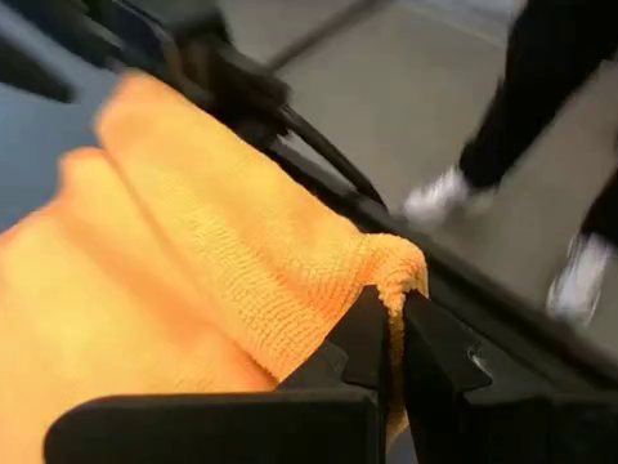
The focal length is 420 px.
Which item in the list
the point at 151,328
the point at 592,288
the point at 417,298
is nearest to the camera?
the point at 417,298

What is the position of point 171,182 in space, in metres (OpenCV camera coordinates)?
(-0.046, -0.017, 0.148)

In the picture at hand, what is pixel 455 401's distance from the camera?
5.8cm

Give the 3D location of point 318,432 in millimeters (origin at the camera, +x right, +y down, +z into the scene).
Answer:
(1, 17, 36)

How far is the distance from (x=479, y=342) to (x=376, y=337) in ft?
0.060

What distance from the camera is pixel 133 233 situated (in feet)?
0.499

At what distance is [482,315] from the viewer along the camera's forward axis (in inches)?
5.23

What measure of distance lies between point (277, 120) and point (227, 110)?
0.027 metres

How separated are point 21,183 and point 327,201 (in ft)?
0.442

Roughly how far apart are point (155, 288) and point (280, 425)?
117 mm

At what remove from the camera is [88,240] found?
16.0 centimetres

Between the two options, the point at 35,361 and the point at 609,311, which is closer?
the point at 35,361

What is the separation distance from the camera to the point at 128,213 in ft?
0.510

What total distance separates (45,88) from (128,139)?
1.15 inches

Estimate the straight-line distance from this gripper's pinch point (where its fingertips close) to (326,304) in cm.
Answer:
1.8

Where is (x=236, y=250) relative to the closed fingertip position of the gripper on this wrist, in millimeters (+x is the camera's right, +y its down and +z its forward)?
(-43, -14, 22)

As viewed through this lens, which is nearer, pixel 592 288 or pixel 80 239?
pixel 80 239

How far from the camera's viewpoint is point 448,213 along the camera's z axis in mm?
1001

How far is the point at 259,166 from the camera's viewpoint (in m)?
0.143

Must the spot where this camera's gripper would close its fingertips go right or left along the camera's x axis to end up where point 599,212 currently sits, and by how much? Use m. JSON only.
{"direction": "right", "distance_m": 0.539}

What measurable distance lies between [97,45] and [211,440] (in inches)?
6.58

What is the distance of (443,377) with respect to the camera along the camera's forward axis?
63 mm

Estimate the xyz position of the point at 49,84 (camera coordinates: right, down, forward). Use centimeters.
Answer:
(-8.7, -5.0, 15.0)

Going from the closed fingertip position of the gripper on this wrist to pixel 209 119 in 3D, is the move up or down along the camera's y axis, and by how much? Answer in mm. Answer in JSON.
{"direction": "up", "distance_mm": 62}

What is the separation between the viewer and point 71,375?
0.449 ft

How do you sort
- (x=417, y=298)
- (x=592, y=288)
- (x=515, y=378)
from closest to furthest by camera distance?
(x=515, y=378)
(x=417, y=298)
(x=592, y=288)
